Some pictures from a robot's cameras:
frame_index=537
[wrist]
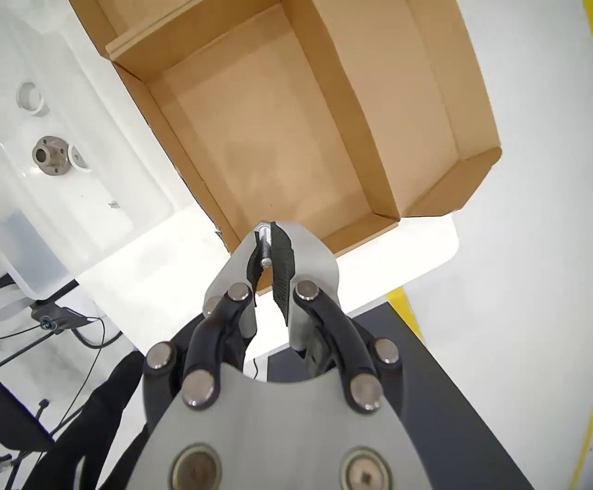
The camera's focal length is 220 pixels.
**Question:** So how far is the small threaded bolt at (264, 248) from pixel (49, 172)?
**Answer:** 15.0 inches

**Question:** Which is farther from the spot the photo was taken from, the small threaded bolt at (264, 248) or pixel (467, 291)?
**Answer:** pixel (467, 291)

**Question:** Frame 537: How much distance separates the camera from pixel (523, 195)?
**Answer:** 41.4 inches

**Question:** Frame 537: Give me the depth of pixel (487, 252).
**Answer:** 45.1 inches

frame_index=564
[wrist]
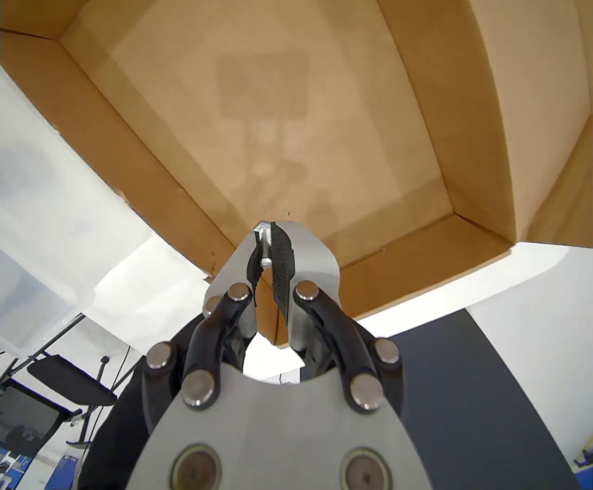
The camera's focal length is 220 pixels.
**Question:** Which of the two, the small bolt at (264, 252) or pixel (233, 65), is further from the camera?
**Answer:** pixel (233, 65)

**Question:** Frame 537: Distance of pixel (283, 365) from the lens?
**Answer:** 43.4 inches

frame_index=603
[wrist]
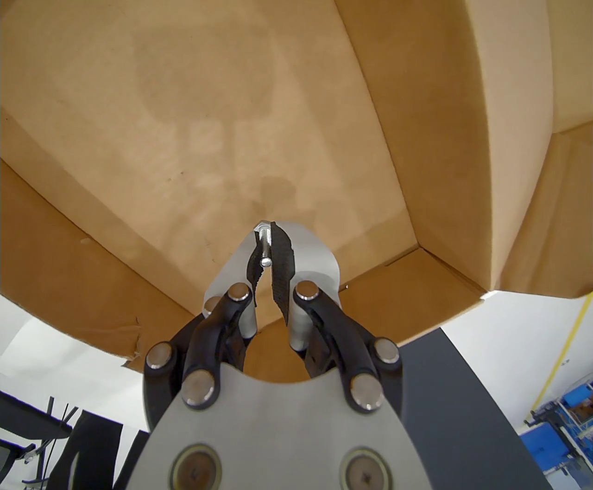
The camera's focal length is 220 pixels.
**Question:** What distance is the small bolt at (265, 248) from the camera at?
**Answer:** 5.0 inches

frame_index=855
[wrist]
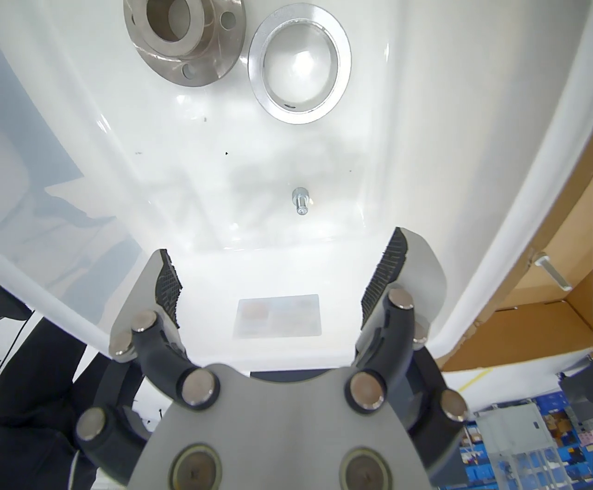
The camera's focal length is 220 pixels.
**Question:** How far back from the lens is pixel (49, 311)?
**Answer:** 3.9 inches

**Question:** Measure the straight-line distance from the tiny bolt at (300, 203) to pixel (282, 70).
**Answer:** 3.0 inches

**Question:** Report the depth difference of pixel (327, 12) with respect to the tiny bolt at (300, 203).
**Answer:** -2.5 inches

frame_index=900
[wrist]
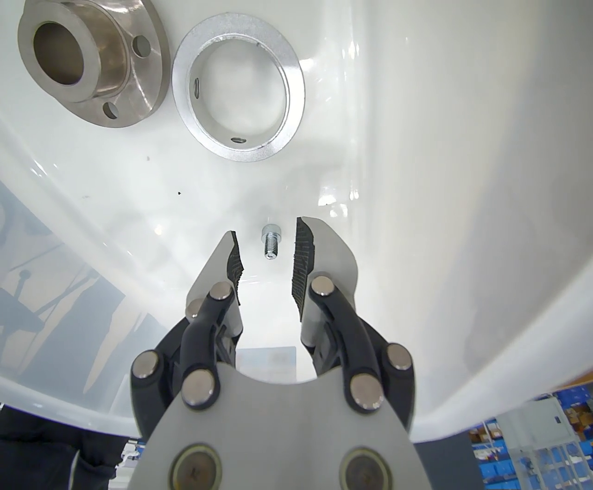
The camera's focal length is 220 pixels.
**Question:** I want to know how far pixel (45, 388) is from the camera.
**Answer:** 4.1 inches

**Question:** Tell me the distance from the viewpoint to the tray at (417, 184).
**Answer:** 4.7 inches

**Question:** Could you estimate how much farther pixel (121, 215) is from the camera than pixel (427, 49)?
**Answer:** 2.2 inches

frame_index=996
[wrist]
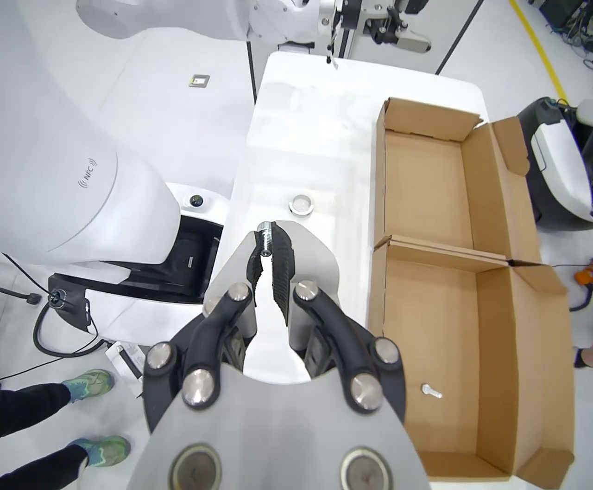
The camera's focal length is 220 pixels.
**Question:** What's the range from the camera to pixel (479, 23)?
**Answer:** 76.7 inches

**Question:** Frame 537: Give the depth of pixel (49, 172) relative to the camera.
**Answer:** 12.0 inches

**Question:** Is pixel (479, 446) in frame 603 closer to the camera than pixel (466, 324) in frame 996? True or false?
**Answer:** false

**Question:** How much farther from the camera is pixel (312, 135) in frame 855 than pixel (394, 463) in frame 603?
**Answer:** 3.6 inches

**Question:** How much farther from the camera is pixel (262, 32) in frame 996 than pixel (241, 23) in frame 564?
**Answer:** 8.3 inches

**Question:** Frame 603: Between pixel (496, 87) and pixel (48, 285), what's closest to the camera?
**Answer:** pixel (496, 87)

